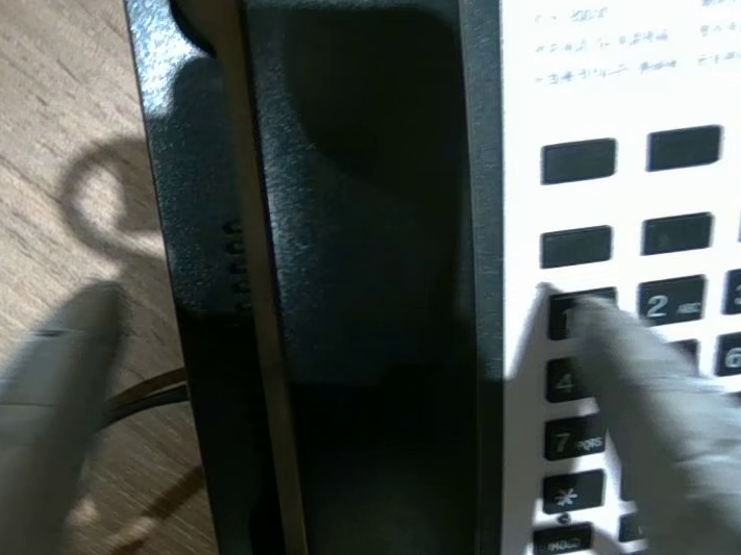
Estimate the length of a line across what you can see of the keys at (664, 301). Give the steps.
Actual size ≈ 1.4 cm
Opposite edges: (639, 305), (702, 297)
Apparent size = √((702 − 639)² + (305 − 297)²) = 64 px
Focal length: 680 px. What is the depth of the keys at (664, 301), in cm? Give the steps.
Depth = focal length × actual size ÷ apparent size = 680 × 1.4 ÷ 64 = 14.9 cm
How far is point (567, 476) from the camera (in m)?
0.161
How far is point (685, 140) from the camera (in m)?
0.137
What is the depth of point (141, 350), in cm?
19.5
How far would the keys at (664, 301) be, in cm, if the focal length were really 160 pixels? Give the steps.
Depth = focal length × actual size ÷ apparent size = 160 × 1.4 ÷ 64 = 3.5 cm
